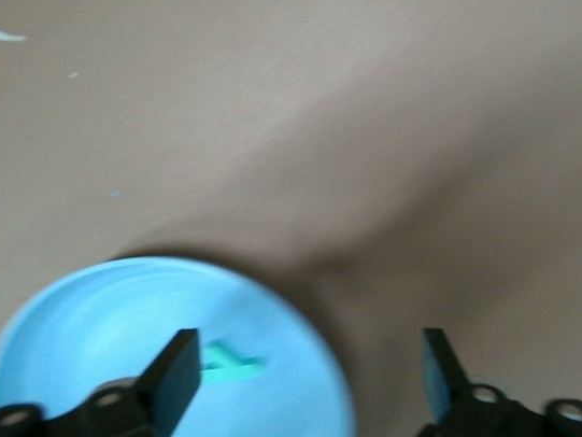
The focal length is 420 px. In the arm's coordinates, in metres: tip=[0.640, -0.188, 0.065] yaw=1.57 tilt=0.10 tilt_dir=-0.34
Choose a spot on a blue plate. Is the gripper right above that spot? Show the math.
Blue plate: at (96, 326)
Spot straight below the gripper: (323, 271)
Gap right in the picture ≈ -0.128 m
Gap up in the picture ≈ -0.028 m
Picture right, in the arm's axes = (cos(yaw), sin(yaw)) = (cos(1.57), sin(1.57)) = (0.001, 1.000)
Picture up, in the arm's axes = (-sin(yaw), cos(yaw)) = (-1.000, 0.001)
Move = gap right × picture right + gap up × picture up = -0.128 × (0.001, 1.000) + (-0.028) × (-1.000, 0.001) = (0.028, -0.128) m
New position = tip + move = (0.640, -0.188) + (0.028, -0.128) = (0.668, -0.316) m
Length of the move = √(0.028² + (-0.128)²) = 0.131 m
Lined up (within 0.02 m)? 0.131 ≥ 0.02, so no
